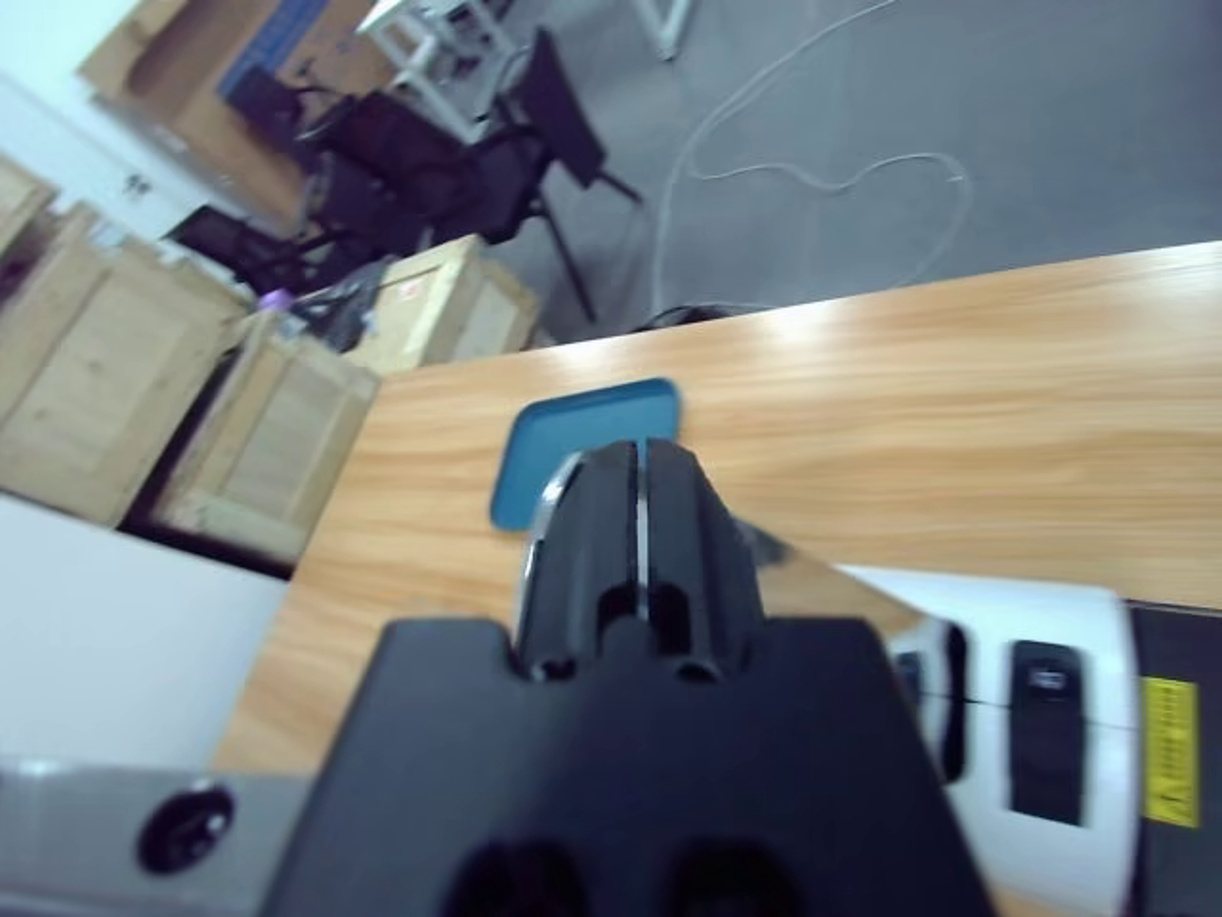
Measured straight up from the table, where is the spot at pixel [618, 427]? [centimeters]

0.0 centimeters

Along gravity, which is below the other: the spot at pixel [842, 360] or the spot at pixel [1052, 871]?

The spot at pixel [842, 360]

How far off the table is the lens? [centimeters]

43.0 centimeters

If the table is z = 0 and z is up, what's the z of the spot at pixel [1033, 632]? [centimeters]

21.6 centimeters

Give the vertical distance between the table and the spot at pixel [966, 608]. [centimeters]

21.3 centimeters

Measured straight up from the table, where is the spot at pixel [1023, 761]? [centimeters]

21.6 centimeters

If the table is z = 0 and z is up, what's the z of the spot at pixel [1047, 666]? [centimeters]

21.7 centimeters

